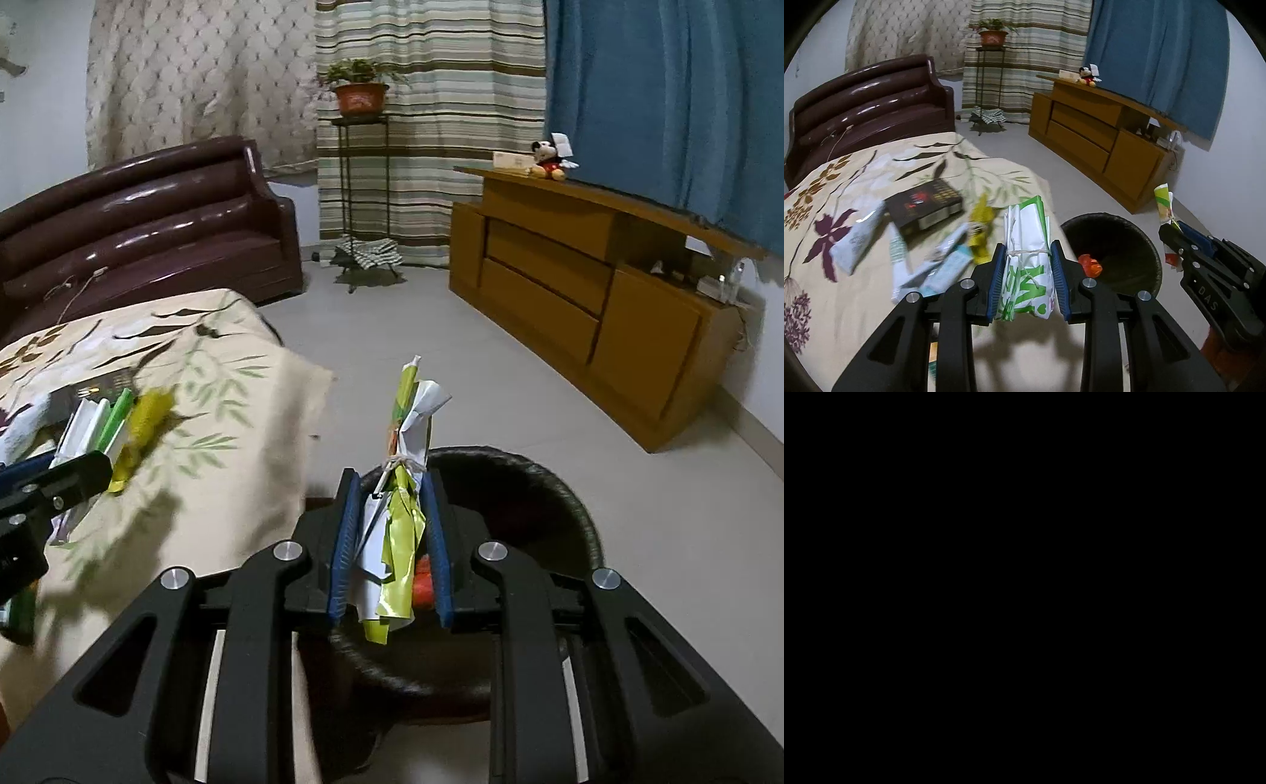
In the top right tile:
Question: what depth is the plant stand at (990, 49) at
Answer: About 135.5 cm

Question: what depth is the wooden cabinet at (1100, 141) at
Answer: About 122.2 cm

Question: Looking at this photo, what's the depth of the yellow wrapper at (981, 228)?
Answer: About 17.8 cm

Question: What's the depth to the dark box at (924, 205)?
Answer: About 18.4 cm

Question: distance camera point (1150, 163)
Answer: About 93.6 cm

